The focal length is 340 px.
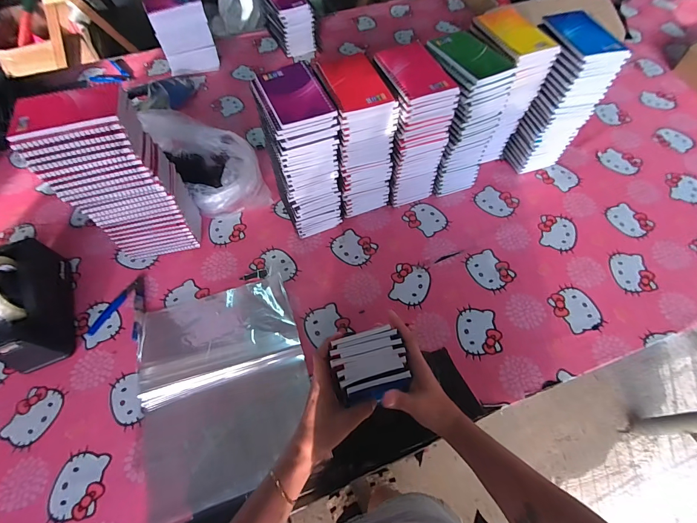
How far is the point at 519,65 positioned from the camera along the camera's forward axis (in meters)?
0.54

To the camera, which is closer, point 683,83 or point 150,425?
point 150,425

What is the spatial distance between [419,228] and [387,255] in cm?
9.5

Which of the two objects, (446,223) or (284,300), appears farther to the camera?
(446,223)

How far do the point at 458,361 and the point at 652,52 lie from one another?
1132 mm

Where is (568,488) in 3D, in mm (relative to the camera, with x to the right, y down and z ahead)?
(816, 843, 1253)

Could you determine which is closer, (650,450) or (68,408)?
(68,408)

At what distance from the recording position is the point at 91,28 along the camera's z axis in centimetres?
204.1

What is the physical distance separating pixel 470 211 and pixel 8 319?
835mm

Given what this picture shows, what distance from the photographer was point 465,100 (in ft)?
1.79

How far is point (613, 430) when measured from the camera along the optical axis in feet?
4.43

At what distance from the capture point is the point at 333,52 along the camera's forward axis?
103.2 cm

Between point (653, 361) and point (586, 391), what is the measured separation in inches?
15.17

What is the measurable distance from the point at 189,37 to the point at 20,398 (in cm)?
93.2

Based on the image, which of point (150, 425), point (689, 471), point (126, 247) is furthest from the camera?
point (689, 471)

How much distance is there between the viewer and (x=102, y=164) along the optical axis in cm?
48.3

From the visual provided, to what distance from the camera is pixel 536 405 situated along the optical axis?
1.38 metres

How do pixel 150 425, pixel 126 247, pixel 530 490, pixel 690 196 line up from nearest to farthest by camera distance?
pixel 530 490, pixel 150 425, pixel 126 247, pixel 690 196

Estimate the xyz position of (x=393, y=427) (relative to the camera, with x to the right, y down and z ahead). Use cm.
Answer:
(6.8, 24.8, 50.6)

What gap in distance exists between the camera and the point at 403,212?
0.72 meters

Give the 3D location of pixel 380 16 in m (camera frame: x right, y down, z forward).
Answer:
(0.108, -0.832, 1.145)

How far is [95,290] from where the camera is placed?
2.132 ft

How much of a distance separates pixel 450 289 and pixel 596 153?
52.4 cm
